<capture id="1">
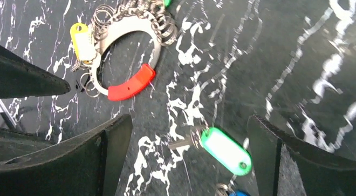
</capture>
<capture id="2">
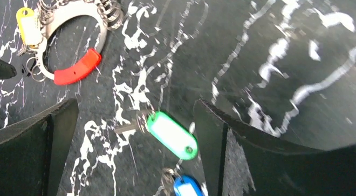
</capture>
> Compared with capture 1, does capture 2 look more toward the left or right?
Right.
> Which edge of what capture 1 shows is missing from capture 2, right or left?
Left.
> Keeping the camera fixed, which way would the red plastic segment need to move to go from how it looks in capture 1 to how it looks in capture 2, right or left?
Left.
